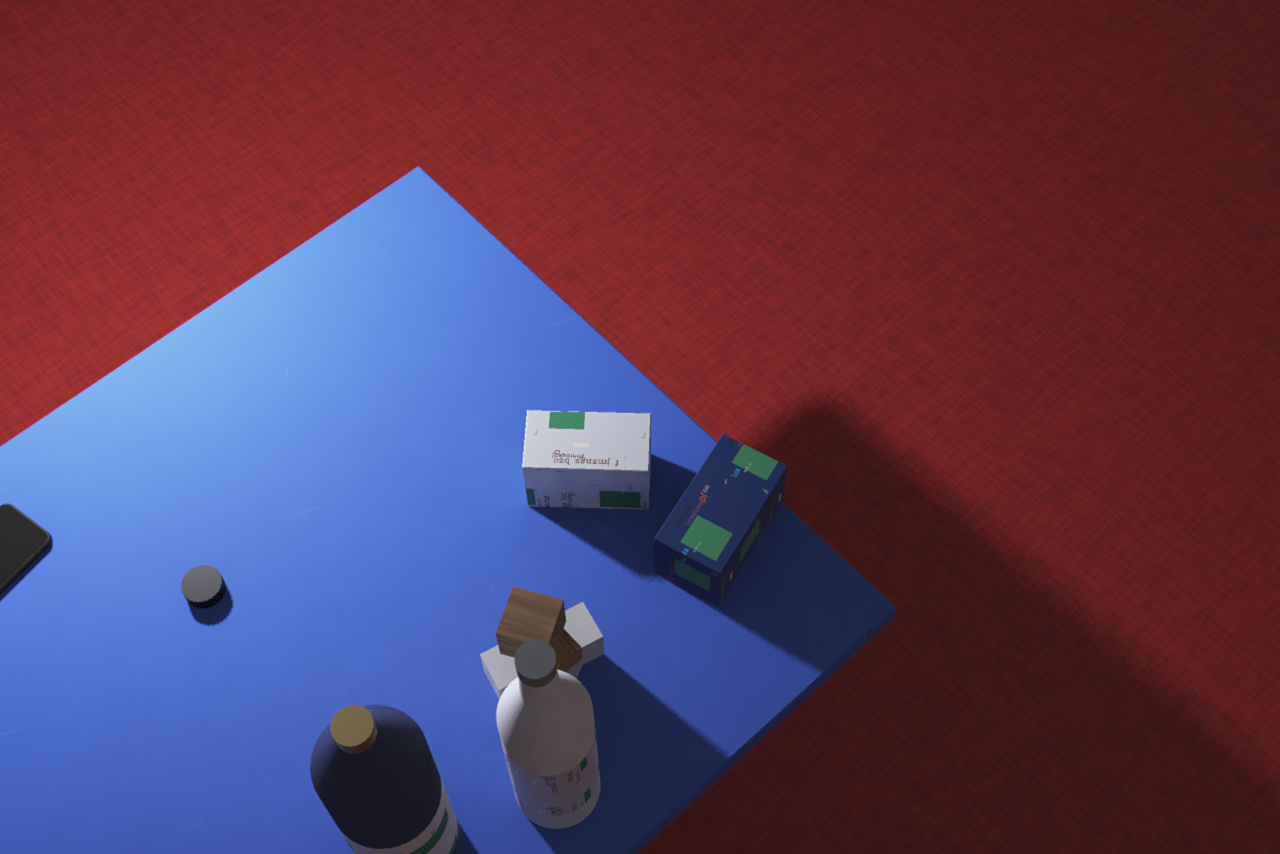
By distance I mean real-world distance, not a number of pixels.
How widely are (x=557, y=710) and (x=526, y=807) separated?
20.0cm

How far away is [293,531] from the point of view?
1499 millimetres

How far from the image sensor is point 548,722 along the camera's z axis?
1165mm

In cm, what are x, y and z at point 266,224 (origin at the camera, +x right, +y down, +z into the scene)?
(-59.5, -32.2, 246.1)

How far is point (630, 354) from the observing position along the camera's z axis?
7.650 feet

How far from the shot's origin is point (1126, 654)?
6.834ft

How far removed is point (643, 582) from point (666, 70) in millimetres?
1376

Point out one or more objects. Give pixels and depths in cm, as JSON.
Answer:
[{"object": "block", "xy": [530, 620], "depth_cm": 127.7}, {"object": "bottle", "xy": [383, 784], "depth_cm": 110.8}]

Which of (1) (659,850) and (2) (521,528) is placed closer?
(2) (521,528)

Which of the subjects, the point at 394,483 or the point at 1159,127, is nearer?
the point at 394,483

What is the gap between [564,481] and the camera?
1463 millimetres

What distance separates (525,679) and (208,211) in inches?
62.46

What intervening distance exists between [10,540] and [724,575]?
2.255ft

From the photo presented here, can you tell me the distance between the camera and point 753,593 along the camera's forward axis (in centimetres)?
146.2

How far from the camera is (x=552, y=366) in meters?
1.592

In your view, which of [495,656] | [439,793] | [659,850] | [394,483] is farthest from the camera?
[659,850]

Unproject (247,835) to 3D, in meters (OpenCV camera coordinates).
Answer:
(-0.343, 0.357, 1.350)

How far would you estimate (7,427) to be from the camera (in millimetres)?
2275
